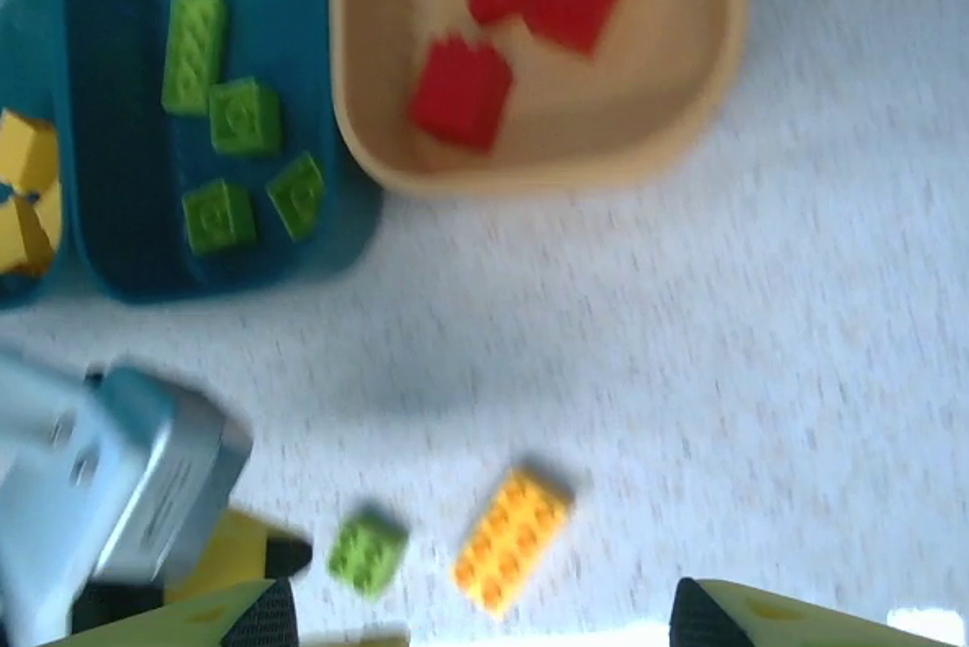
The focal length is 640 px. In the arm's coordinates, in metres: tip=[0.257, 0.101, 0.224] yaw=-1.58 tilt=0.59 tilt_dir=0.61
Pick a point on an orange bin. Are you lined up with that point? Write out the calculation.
Orange bin: at (599, 120)
Spot straight below the gripper: (651, 452)
Error right in the image ≈ -0.019 m
Error up in the image ≈ 0.153 m
Image right, in the arm's axes = (cos(yaw), sin(yaw)) = (cos(-1.58), sin(-1.58)) = (-0.009, -1.000)
Image up, in the arm's axes = (-sin(yaw), cos(yaw)) = (1.000, -0.009)
Move = error right × image right + error up × image up = -0.019 × (-0.009, -1.000) + 0.153 × (1.000, -0.009) = (0.153, 0.018) m
Target = tip + move = (0.257, 0.101) + (0.153, 0.018) = (0.410, 0.119) m
Length of the move = √(0.153² + 0.018²) = 0.154 m
Lined up (within 0.02 m)? 0.154 ≥ 0.02, so no
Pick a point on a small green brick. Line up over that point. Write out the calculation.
Small green brick: at (218, 210)
Spot straight below the gripper: (651, 452)
Error right in the image ≈ -0.226 m
Error up in the image ≈ 0.128 m
Image right, in the arm's axes = (cos(yaw), sin(yaw)) = (cos(-1.58), sin(-1.58)) = (-0.009, -1.000)
Image up, in the arm's axes = (-sin(yaw), cos(yaw)) = (1.000, -0.009)
Move = error right × image right + error up × image up = -0.226 × (-0.009, -1.000) + 0.128 × (1.000, -0.009) = (0.130, 0.225) m
Target = tip + move = (0.257, 0.101) + (0.130, 0.225) = (0.387, 0.326) m
Length of the move = √(0.130² + 0.225²) = 0.260 m
Lined up before the move (within 0.02 m)? 0.260 ≥ 0.02, so no
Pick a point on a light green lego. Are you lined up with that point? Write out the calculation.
Light green lego: at (367, 551)
Spot straight below the gripper: (651, 452)
Error right in the image ≈ -0.139 m
Error up in the image ≈ -0.053 m
Image right, in the arm's axes = (cos(yaw), sin(yaw)) = (cos(-1.58), sin(-1.58)) = (-0.009, -1.000)
Image up, in the arm's axes = (-sin(yaw), cos(yaw)) = (1.000, -0.009)
Move = error right × image right + error up × image up = -0.139 × (-0.009, -1.000) + (-0.053) × (1.000, -0.009) = (-0.052, 0.139) m
Target = tip + move = (0.257, 0.101) + (-0.052, 0.139) = (0.205, 0.240) m
Length of the move = √((-0.052)² + 0.139²) = 0.148 m
Lined up (within 0.02 m)? 0.148 ≥ 0.02, so no
